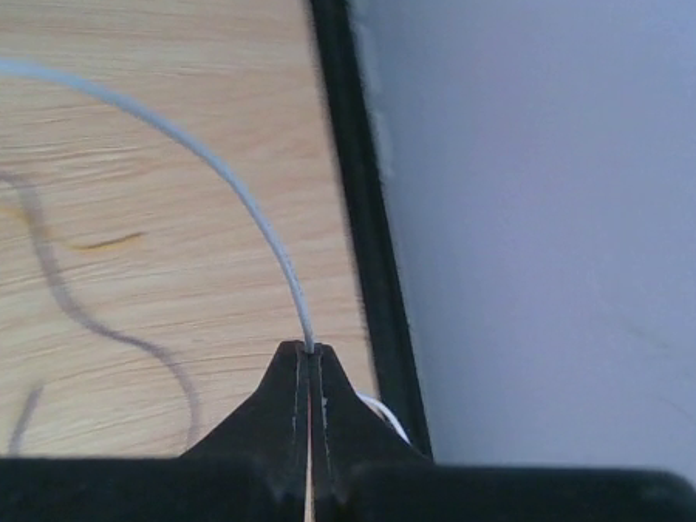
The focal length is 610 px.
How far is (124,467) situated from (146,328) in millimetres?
338

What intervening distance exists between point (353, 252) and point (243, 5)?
179 mm

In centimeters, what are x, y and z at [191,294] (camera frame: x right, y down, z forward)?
(-9.6, 2.0, 36.7)

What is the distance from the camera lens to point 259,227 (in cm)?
39.3

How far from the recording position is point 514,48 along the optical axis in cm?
37.9

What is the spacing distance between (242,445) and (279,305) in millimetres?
318

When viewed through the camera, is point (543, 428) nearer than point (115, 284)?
No

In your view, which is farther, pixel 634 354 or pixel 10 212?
pixel 634 354

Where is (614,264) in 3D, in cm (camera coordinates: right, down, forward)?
(15.1, 0.2, 34.9)

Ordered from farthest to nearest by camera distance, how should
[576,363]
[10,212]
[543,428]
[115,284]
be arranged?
[543,428] → [576,363] → [115,284] → [10,212]

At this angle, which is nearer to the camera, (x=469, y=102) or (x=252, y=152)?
(x=252, y=152)

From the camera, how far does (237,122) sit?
1.273 feet

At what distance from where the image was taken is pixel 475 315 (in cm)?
45.3

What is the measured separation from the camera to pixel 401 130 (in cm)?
48.3

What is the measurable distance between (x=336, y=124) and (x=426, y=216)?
10.0 centimetres

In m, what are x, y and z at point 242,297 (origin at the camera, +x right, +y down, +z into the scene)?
(-0.068, 0.023, 0.385)

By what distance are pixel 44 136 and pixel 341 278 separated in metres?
0.205

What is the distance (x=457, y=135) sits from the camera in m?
0.434

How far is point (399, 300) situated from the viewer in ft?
1.690

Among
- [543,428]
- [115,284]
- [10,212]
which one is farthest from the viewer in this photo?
[543,428]

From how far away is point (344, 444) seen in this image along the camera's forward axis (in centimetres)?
8.2

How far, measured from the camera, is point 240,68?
15.38 inches

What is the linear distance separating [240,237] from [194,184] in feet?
0.143
